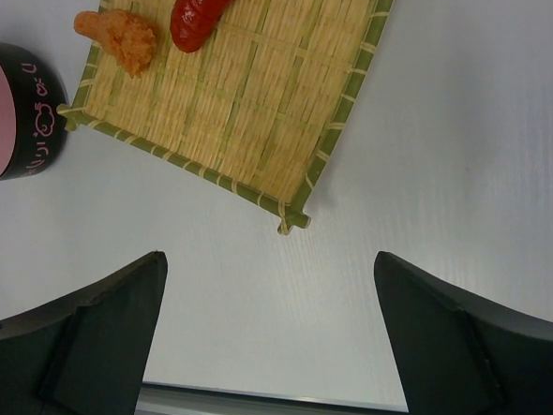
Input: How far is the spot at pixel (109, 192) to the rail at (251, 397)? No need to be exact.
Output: 22cm
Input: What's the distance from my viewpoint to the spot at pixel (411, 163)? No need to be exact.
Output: 23cm
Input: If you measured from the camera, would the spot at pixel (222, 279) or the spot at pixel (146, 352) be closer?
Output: The spot at pixel (146, 352)
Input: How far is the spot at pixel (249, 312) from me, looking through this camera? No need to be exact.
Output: 30cm
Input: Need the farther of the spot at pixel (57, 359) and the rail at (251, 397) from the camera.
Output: The rail at (251, 397)
